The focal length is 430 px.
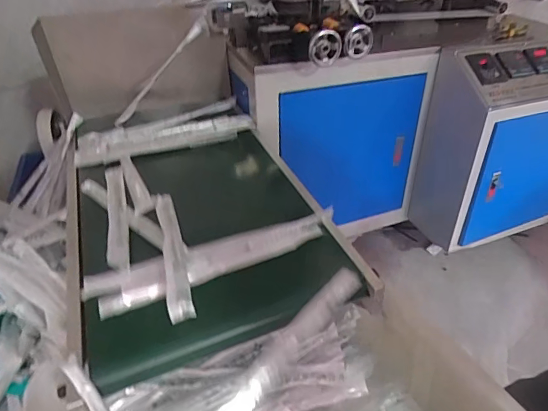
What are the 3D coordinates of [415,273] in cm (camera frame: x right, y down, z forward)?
(39.1, 18.8, 115.2)

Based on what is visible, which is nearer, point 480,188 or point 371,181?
point 480,188

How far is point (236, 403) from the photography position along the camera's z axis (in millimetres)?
455

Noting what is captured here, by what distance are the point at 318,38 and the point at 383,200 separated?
517mm

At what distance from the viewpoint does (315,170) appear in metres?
1.006

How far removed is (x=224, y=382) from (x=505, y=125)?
2.416ft

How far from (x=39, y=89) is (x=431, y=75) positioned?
3.179ft

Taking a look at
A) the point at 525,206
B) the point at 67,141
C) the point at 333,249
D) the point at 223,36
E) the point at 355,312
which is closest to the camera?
the point at 333,249

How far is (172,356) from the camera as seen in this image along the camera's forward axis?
480 mm

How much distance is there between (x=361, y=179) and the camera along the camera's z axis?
1078 mm

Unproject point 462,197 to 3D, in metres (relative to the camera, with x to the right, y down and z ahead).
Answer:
(0.447, -0.018, 0.979)

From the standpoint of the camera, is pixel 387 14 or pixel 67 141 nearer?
pixel 67 141

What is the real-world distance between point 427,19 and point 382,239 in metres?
0.626

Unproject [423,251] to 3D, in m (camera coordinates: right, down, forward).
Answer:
(0.438, 0.135, 1.221)

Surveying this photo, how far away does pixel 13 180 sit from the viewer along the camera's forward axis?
4.230ft

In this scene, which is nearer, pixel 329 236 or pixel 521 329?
pixel 329 236

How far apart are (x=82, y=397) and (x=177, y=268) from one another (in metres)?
0.158

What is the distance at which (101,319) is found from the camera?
0.506m

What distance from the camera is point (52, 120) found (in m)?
0.891

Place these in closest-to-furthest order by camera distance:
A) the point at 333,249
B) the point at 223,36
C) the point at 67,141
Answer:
the point at 333,249 < the point at 67,141 < the point at 223,36

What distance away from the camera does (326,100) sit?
89.6 cm

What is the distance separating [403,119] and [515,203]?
1.169 ft

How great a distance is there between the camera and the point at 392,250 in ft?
4.072
